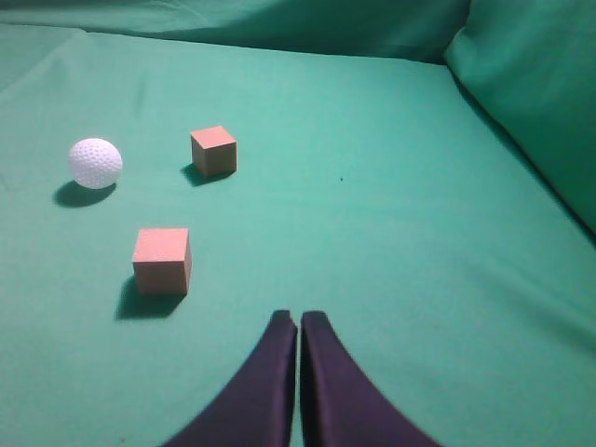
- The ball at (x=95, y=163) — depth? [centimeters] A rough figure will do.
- 35 cm
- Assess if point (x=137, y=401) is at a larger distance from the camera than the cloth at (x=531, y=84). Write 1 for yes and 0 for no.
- 0
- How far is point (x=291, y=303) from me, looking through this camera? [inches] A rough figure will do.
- 12 in
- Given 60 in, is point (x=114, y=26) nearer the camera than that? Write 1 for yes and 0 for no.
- 1
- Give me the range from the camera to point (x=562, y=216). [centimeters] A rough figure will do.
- 39 cm
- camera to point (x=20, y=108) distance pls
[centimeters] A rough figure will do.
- 47 cm
